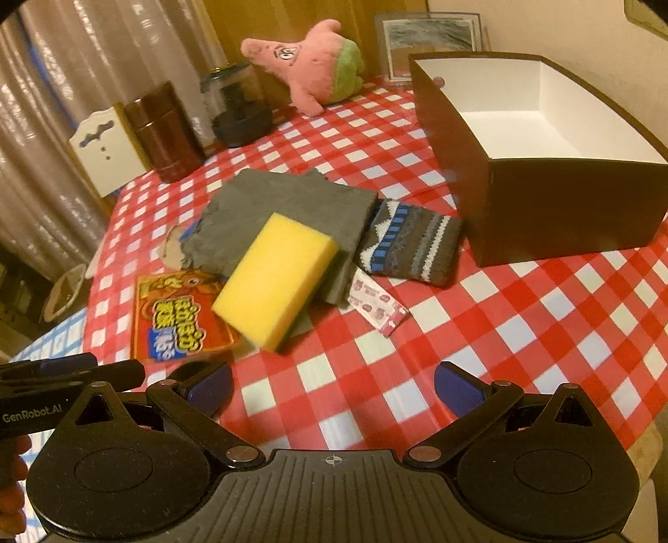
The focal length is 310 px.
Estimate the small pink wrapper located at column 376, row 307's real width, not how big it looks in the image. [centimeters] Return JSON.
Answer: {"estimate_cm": 3.0}
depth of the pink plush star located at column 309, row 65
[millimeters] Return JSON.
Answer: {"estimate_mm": 469}
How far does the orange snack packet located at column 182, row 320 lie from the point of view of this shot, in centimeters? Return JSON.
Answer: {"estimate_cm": 27.4}
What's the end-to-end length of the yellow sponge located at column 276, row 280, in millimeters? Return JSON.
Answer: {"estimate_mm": 107}
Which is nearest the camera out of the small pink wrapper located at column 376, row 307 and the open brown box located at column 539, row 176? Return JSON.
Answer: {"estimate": "open brown box"}
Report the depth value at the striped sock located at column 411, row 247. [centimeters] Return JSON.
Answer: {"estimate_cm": 27.3}
